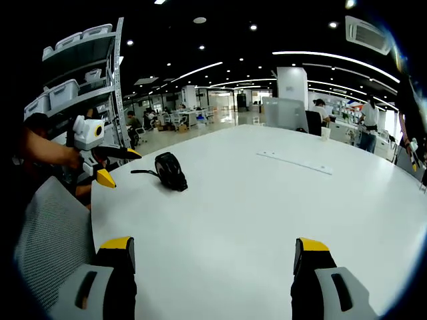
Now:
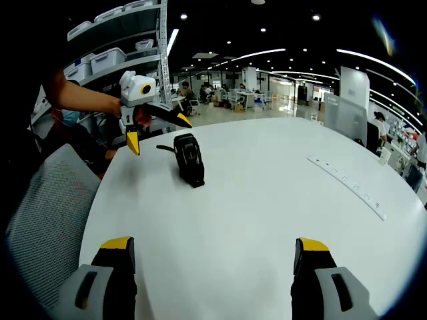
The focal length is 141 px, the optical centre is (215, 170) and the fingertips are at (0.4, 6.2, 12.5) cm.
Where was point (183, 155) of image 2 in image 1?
[168, 168]
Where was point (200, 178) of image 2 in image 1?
[183, 183]
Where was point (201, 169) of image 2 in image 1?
[182, 176]
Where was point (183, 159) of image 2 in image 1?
[167, 170]
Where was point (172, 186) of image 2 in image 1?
[161, 195]
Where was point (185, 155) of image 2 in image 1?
[169, 167]
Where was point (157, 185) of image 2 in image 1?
[148, 198]
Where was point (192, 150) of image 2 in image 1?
[174, 163]
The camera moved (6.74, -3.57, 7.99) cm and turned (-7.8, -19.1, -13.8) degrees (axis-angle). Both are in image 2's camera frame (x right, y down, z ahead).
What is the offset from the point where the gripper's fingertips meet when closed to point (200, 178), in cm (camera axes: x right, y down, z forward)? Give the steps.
In image 1: (183, 183)
Lens distortion: small
Corrected for the turn = (183, 183) rotated by (7.8, 19.1, 13.8) degrees = (230, 161)
Disparity in x = 230 - 200 = 30 px
Pixels from centre = 230 - 215 = 15 px
Depth = (focal length * move right - pixels from centre * move ahead) / disparity = (141 * 6.74 - 15 * 7.99) / 30 = (950.34 - 119.85) / 30 = 830.49 / 30 = 27.7 cm
Right of the camera = (x - centre x) * depth / focal length = (200 - 215) * 27.7 / 141 = -2.9 cm
Down from the camera = (y - centre y) * depth / focal length = (178 - 170) * 27.7 / 141 = 1.6 cm
From the fingertips = (right, down, depth) - fingertips = (-2.9, 1.6, 27.7) - (0.4, 6.2, 12.5) = (-3.3, -4.6, 15.2) cm
If I closed now, would that point be between the fingertips? no
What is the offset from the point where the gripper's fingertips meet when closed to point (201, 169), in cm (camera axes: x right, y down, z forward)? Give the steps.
In image 1: (182, 176)
Lens distortion: small
Corrected for the turn = (182, 176) rotated by (7.8, 19.1, 13.8) degrees = (231, 155)
Disparity in x = 231 - 201 = 30 px
Pixels from centre = 231 - 215 = 16 px
Depth = (focal length * move right - pixels from centre * move ahead) / disparity = (141 * 6.74 - 16 * 7.99) / 30 = (950.34 - 127.84) / 30 = 822.5 / 30 = 27.4 cm
Right of the camera = (x - centre x) * depth / focal length = (201 - 215) * 27.4 / 141 = -2.7 cm
Down from the camera = (y - centre y) * depth / focal length = (169 - 170) * 27.4 / 141 = -0.2 cm
From the fingertips = (right, down, depth) - fingertips = (-2.7, -0.2, 27.4) - (0.4, 6.2, 12.5) = (-3.1, -6.4, 14.9) cm
If I closed now, would that point be between the fingertips? no
